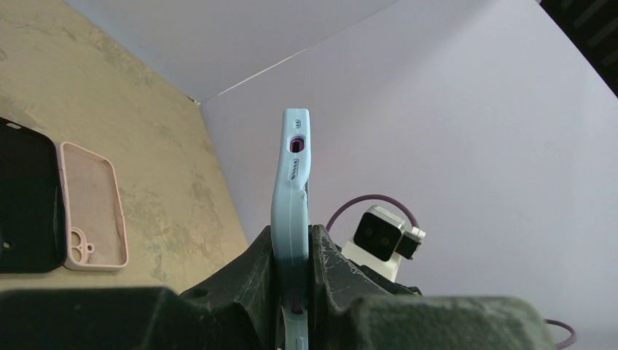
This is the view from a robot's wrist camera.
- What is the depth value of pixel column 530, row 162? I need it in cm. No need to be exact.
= 72
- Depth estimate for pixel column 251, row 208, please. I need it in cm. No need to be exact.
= 82
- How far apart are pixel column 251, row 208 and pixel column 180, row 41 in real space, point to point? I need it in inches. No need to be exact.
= 17
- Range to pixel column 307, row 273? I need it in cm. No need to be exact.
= 11
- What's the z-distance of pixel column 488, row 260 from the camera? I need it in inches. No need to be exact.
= 27
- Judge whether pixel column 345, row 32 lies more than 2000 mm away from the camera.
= No.
